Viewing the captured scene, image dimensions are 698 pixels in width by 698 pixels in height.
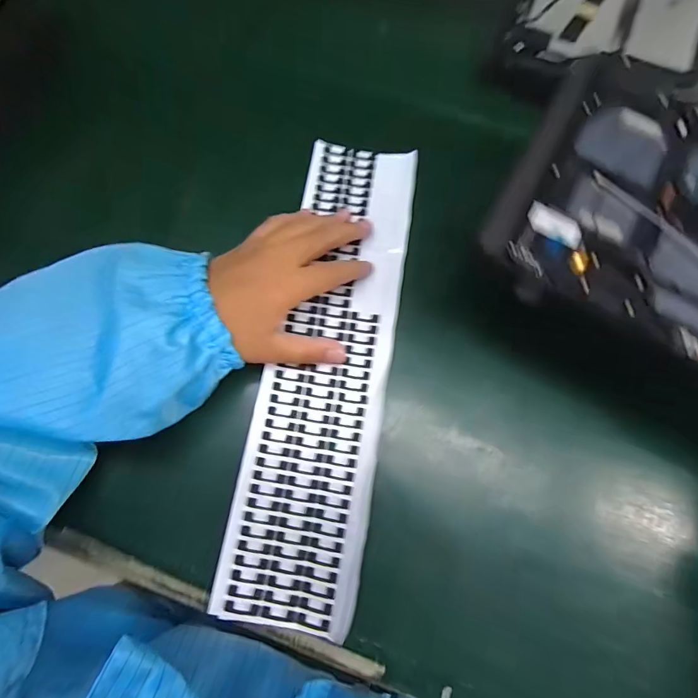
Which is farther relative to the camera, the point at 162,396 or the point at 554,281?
the point at 162,396

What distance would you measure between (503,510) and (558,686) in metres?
0.093

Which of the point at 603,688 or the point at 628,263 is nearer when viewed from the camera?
the point at 628,263

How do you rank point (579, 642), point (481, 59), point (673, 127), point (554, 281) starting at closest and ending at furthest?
1. point (554, 281)
2. point (673, 127)
3. point (579, 642)
4. point (481, 59)

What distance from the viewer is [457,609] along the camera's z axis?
0.230 meters

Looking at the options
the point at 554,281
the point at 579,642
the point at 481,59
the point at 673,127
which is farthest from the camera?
the point at 481,59

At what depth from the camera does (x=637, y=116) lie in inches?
8.22

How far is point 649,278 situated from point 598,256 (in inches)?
0.94

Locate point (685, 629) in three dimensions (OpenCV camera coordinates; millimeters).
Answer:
(196, 163, 233)

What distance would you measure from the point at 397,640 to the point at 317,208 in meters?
0.282

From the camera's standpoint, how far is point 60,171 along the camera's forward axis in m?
0.388

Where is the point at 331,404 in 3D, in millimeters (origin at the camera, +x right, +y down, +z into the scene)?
(-12, 36, 258)

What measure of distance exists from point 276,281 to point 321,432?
0.097 m

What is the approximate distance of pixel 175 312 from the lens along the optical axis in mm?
220

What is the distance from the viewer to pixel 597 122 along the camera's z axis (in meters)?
0.209

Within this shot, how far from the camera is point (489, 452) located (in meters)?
0.252

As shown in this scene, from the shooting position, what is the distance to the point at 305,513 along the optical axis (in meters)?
0.241

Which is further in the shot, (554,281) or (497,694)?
(497,694)

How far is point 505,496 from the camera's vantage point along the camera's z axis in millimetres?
248

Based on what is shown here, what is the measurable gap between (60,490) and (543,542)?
285 mm

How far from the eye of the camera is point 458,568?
236 mm

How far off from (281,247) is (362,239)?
0.065m

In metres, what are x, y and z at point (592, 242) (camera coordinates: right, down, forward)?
(0.114, -0.050, 0.187)
